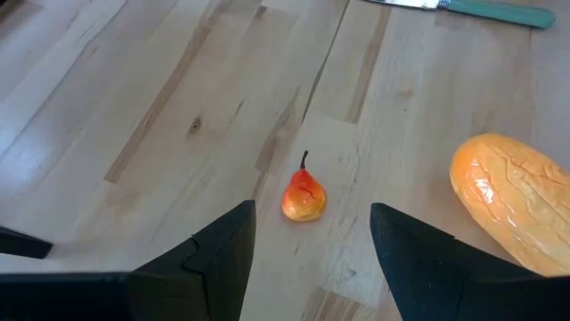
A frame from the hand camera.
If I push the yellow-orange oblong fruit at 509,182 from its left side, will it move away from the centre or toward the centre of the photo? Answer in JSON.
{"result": "away from the centre"}
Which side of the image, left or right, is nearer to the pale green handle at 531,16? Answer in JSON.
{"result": "right"}
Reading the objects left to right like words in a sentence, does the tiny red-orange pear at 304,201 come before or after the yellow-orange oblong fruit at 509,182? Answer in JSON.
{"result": "before"}
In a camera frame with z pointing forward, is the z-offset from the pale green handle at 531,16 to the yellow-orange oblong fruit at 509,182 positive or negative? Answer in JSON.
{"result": "negative"}
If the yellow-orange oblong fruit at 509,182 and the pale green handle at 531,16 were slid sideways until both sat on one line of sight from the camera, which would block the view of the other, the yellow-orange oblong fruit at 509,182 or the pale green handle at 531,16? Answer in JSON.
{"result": "the yellow-orange oblong fruit"}
